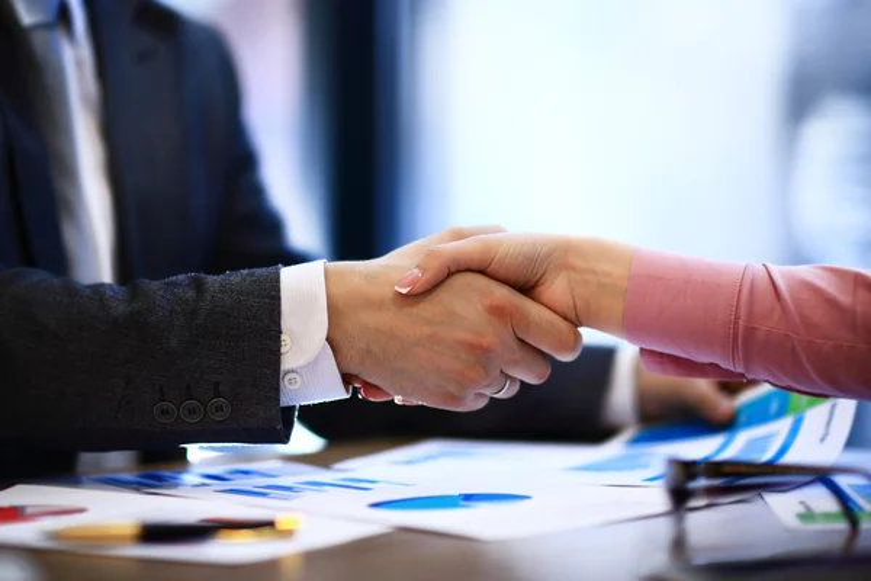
camera depth of the white shirt cuff at (307, 339) (m): 0.85
camera depth of point (26, 307) (m): 0.84
camera depth of the white paper document at (649, 448) (m): 0.98
camera depth of the pink sleeve cuff at (683, 307) (m): 0.83
camera depth of point (45, 98) (m): 1.08
camera depth of point (835, 298) (m): 0.80
point (21, 366) observed depth (m): 0.83
measured distance the white paper document at (649, 448) to the white shirt cuff at (307, 339) (m): 0.26
